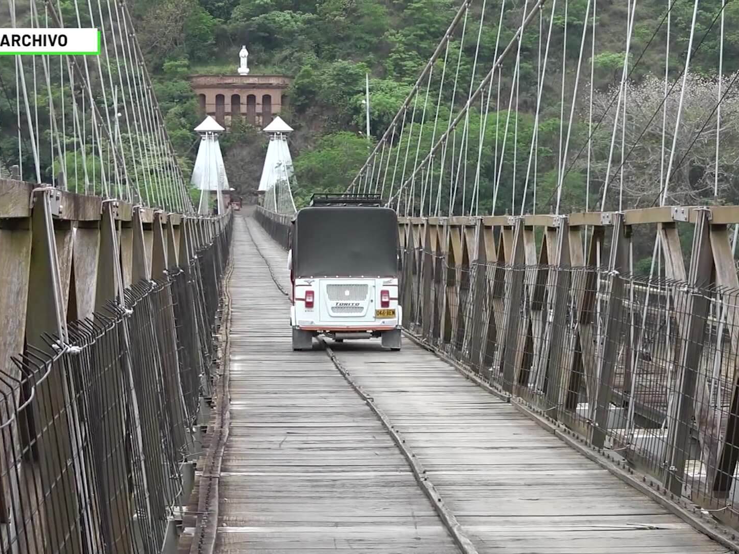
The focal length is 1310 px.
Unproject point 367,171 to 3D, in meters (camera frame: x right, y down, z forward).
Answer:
(-0.07, -4.18, 52.09)

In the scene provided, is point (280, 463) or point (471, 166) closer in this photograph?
point (280, 463)

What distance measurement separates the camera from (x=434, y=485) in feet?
25.2

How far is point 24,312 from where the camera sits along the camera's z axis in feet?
13.6

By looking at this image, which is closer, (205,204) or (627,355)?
(627,355)

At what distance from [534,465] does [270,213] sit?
62313 millimetres

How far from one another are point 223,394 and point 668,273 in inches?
213

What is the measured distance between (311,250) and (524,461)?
30.2 feet

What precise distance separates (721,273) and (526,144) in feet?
95.7

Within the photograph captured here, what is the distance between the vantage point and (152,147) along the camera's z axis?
3559 cm

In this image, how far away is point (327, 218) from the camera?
1740 cm

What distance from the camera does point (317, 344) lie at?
18112 millimetres

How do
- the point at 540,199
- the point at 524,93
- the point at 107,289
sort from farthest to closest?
the point at 524,93 > the point at 540,199 > the point at 107,289

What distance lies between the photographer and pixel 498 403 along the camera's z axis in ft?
38.3

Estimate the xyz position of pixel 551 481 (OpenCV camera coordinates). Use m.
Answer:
(1.08, 1.21, 7.77)

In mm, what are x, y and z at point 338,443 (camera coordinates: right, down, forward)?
(-223, 1195, 9450)

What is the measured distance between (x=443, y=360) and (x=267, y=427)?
6295 mm

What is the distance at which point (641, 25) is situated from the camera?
33.7 meters

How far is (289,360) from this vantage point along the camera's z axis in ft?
53.2

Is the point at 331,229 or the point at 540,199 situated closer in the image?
the point at 331,229

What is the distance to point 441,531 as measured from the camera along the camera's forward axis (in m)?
6.51

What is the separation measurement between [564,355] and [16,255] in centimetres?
600

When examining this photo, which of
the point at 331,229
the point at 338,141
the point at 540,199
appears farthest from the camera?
the point at 338,141
